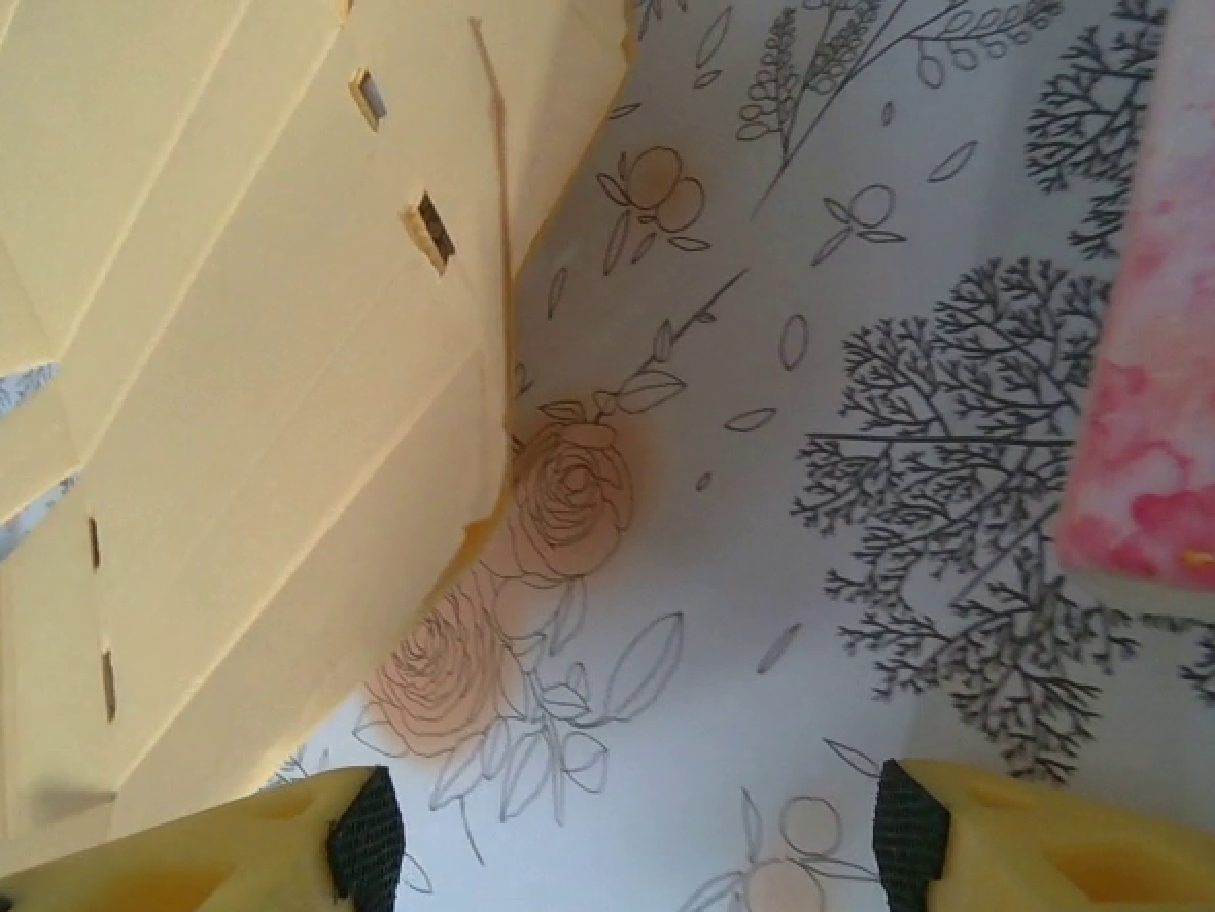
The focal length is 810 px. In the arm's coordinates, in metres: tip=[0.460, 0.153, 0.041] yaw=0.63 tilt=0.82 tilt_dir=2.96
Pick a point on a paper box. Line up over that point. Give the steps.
Paper box: pixel (233, 309)
Going straight down, the gripper lands at: (740, 762)
Offset right in the image ≈ -0.129 m
Offset up in the image ≈ 0.093 m
Image right, in the arm's axes = (cos(yaw), sin(yaw)) = (cos(0.63), sin(0.63)) = (0.808, 0.589)
Image up, in the arm's axes = (-sin(yaw), cos(yaw)) = (-0.589, 0.808)
Move = offset right × image right + offset up × image up = -0.129 × (0.808, 0.589) + 0.093 × (-0.589, 0.808) = (-0.159, -0.001) m
New position = tip + move = (0.460, 0.153) + (-0.159, -0.001) = (0.301, 0.152) m
Distance to move = √((-0.159)² + (-0.001)²) = 0.159 m
Already lined up (within 0.02 m)? 0.159 ≥ 0.02, so no
